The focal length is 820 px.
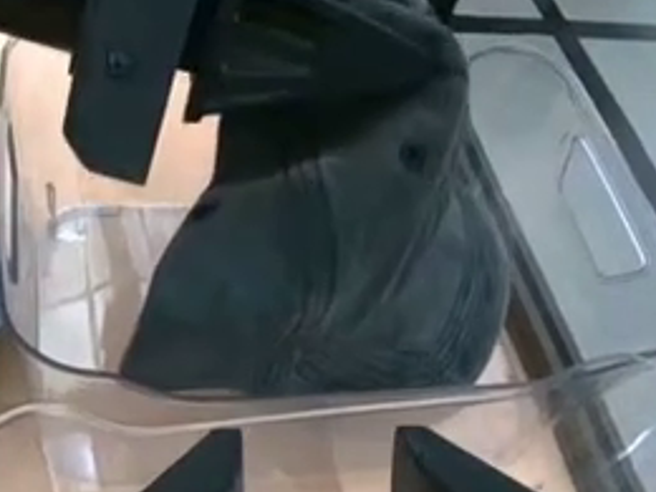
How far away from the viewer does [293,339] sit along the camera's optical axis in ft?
0.799

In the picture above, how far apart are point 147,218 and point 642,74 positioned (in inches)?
75.40

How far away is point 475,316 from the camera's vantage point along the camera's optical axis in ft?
0.898

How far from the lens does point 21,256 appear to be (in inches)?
14.71

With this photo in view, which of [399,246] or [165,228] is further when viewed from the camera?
[165,228]

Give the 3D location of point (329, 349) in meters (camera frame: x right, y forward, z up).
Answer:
(0.000, 0.250, -0.032)

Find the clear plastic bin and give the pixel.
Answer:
(99,301)

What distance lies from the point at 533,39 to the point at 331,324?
1949 millimetres

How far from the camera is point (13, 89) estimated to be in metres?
0.443

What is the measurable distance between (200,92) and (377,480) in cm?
20.3

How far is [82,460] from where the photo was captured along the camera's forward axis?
32.2 cm

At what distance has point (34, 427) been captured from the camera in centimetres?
32.7

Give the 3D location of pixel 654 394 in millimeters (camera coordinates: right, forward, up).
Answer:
(152, 395, -71)

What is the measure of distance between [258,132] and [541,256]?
0.232 meters

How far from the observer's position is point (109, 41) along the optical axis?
0.543ft

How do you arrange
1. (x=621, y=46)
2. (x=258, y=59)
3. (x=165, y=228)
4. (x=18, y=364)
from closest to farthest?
(x=258, y=59), (x=18, y=364), (x=165, y=228), (x=621, y=46)

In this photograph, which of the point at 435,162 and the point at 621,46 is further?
the point at 621,46

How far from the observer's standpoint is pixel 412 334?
261mm
